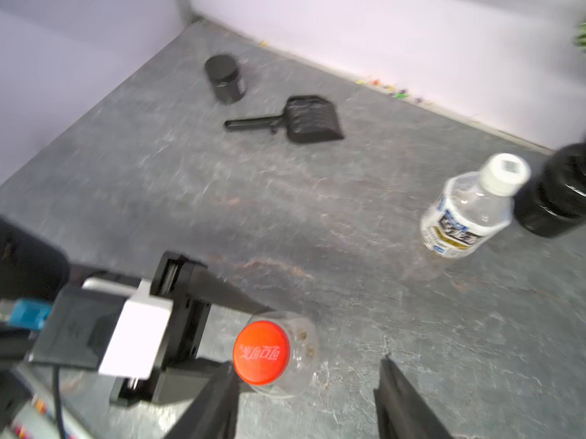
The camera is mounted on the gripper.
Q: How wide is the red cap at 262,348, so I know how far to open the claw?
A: 3 centimeters
